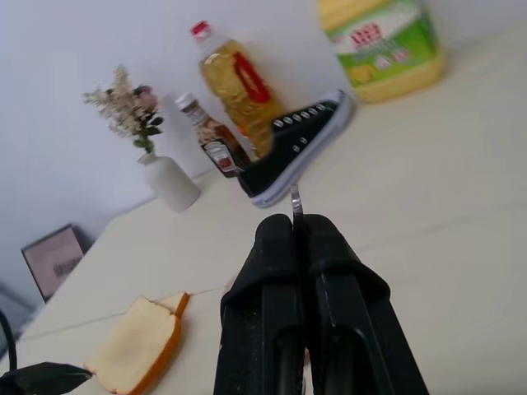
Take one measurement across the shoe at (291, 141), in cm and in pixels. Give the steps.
Actual size ≈ 8.9 cm
Edge pixels: (272, 124), (311, 159)
Size in pixels = √((311 - 272)² + (159 - 124)²) = 52 px
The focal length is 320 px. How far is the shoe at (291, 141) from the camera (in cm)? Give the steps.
Distance = focal length · actual size / size in pixels = 320 · 8.9 / 52 = 54.8 cm
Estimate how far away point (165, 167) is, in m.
0.681
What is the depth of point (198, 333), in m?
0.396
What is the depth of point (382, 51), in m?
0.496
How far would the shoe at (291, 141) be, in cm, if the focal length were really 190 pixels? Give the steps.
Distance = focal length · actual size / size in pixels = 190 · 8.9 / 52 = 32.5 cm
